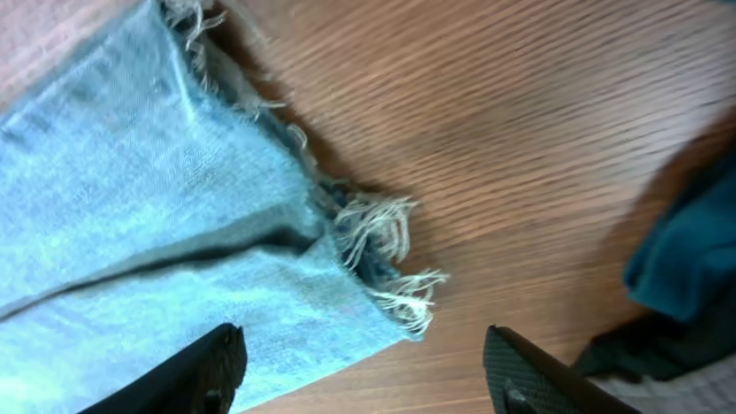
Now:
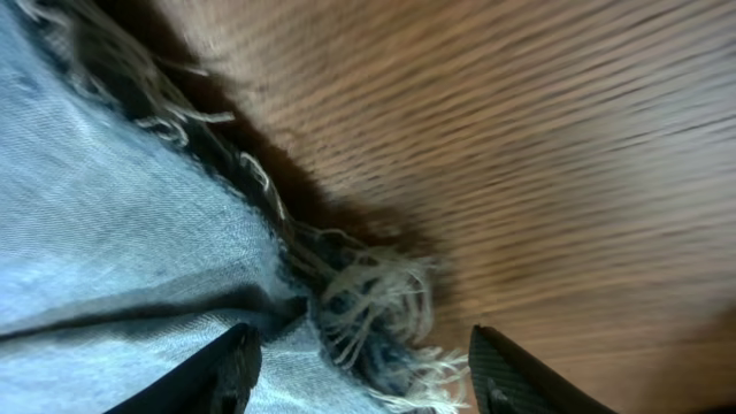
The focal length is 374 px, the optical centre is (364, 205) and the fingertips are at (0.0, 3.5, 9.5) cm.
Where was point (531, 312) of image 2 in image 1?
[476, 245]
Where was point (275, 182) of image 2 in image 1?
[309, 142]
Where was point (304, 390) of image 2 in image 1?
[321, 302]
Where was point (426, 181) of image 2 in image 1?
[398, 149]
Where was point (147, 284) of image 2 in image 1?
[211, 229]
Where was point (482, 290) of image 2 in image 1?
[441, 228]
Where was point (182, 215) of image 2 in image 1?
[243, 172]
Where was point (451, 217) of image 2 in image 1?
[415, 174]
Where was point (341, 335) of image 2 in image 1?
[347, 246]
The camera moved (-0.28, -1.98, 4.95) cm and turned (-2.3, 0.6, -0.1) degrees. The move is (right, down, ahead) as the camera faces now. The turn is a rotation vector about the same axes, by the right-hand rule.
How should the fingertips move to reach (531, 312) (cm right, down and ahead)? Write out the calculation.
Same point in image 1: (476, 245)
Lens distortion: small
Without the rotation = (476, 245) rotated by (2.3, -0.6, 0.1) degrees = (471, 230)
Shift in y = 230 − 312 = -82 px
Pixels from centre = 230 − 205 = 25 px
Depth = (focal length × move down − pixels from centre × move ahead) ÷ shift = (374 × (-1.98) − 25 × 4.95) ÷ (-82) = (-740.52 − 123.75) ÷ (-82) = -864.27 ÷ (-82) = 10.5 cm
Right of the camera = (x − centre x) × depth ÷ focal length = (531 − 364) × 10.5 ÷ 374 = 4.7 cm
Down from the camera = (y − centre y) × depth ÷ focal length = (312 − 205) × 10.5 ÷ 374 = 3.0 cm
From the fingertips = (right, down, depth) − fingertips = (4.7, 3.0, 10.5) − (0.0, 3.5, 9.5) = (4.7, -0.5, 1.0) cm
Between the fingers? maybe
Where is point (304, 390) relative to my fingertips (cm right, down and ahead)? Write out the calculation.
Same point in image 1: (321, 302)
Lens distortion: small
Without the rotation = (321, 302) rotated by (2.3, -0.6, 0.1) degrees = (317, 286)
Shift in y = 286 − 390 = -104 px
Pixels from centre = 286 − 205 = 81 px
Depth = (focal length × move down − pixels from centre × move ahead) ÷ shift = (374 × (-1.98) − 81 × 4.95) ÷ (-104) = (-740.52 − 400.95) ÷ (-104) = -1141.47 ÷ (-104) = 11.0 cm
Right of the camera = (x − centre x) × depth ÷ focal length = (304 − 364) × 11.0 ÷ 374 = -1.8 cm
Down from the camera = (y − centre y) × depth ÷ focal length = (390 − 205) × 11.0 ÷ 374 = 5.4 cm
From the fingertips = (right, down, depth) − fingertips = (-1.8, 5.4, 11.0) − (0.0, 3.5, 9.5) = (-1.8, 1.9, 1.5) cm
Between the fingers? no
